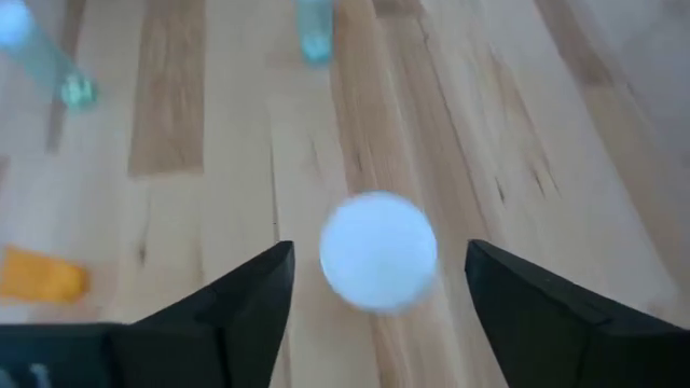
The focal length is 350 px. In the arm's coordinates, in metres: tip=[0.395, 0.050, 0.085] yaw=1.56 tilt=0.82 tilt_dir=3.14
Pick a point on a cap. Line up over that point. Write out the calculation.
Cap: at (378, 249)
Spot straight below the gripper: (379, 272)
Gap right in the picture ≈ 0.000 m
Gap up in the picture ≈ 0.009 m
Picture right, in the arm's axes = (cos(yaw), sin(yaw)) = (cos(1.56), sin(1.56)) = (0.011, 1.000)
Picture up, in the arm's axes = (-sin(yaw), cos(yaw)) = (-1.000, 0.011)
Move = gap right × picture right + gap up × picture up = 0.000 × (0.011, 1.000) + 0.009 × (-1.000, 0.011) = (-0.009, 0.000) m
New position = tip + move = (0.395, 0.050) + (-0.009, 0.000) = (0.386, 0.050) m
Length of the move = √((-0.009)² + 0.000²) = 0.009 m
Lined up to begin with (within 0.02 m)? 0.009 < 0.02, so yes
